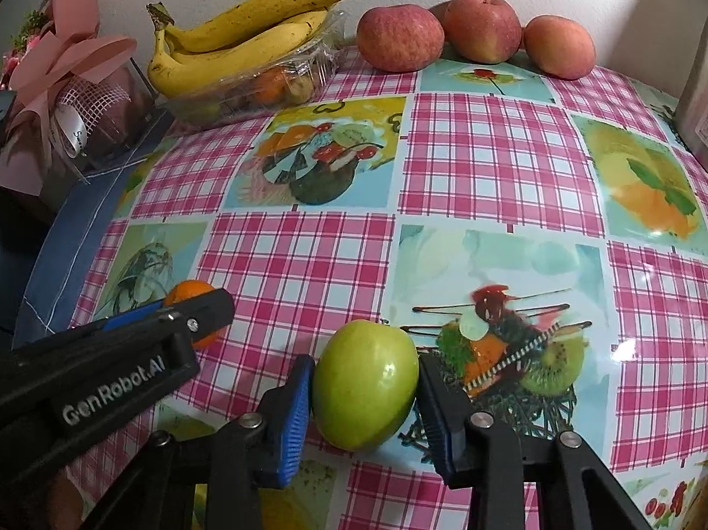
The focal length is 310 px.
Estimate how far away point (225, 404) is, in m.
0.140
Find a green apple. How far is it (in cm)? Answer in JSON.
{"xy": [367, 370], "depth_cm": 9.8}
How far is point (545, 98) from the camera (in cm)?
18.3
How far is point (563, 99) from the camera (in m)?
0.180
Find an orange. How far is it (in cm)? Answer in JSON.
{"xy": [189, 284], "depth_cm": 14.1}
